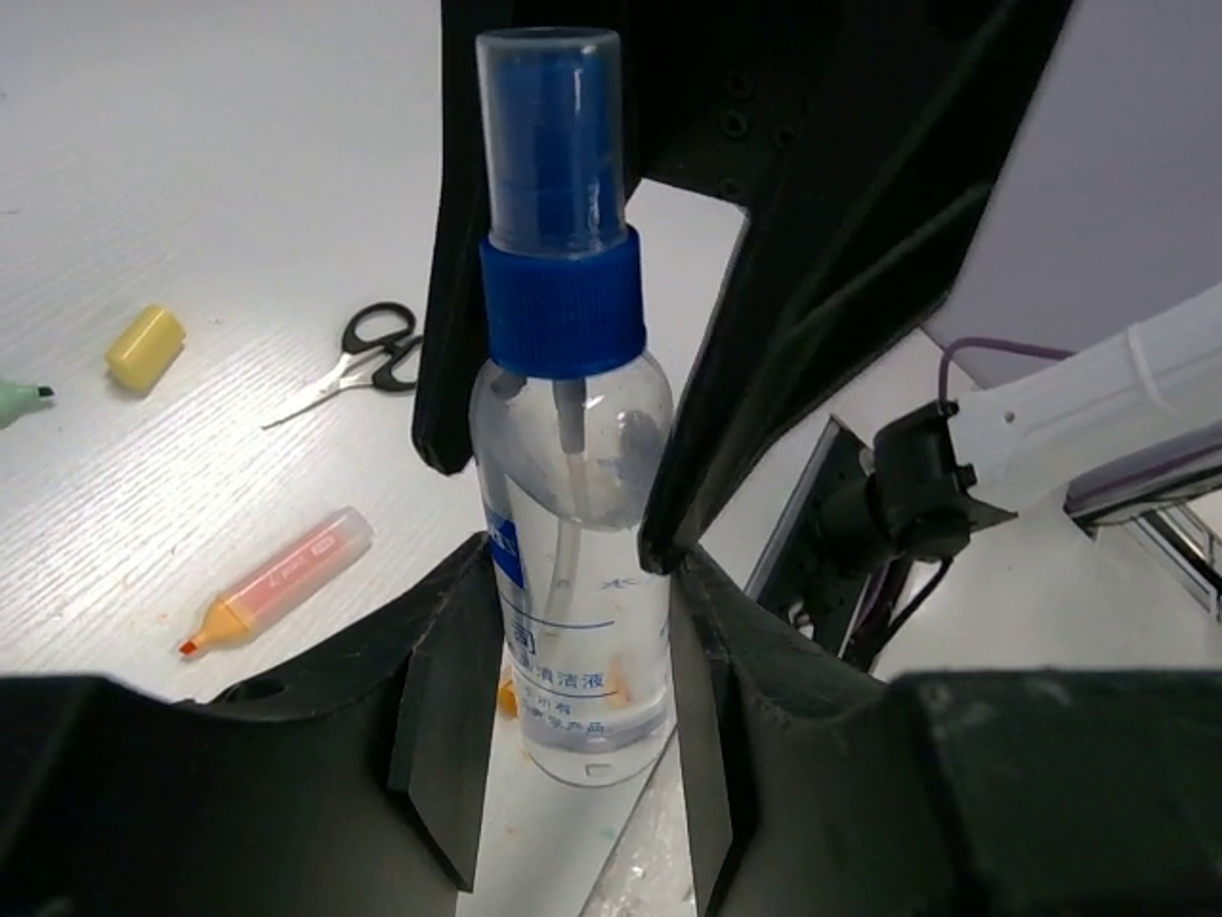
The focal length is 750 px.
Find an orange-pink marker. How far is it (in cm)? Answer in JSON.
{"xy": [329, 549], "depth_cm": 37.7}
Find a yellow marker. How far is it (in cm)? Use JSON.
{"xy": [146, 348], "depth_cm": 36.7}
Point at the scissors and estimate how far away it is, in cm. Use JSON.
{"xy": [350, 373], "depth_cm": 43.5}
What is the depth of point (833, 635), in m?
0.535
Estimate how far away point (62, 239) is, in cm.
38.4
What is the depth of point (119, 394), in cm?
36.8
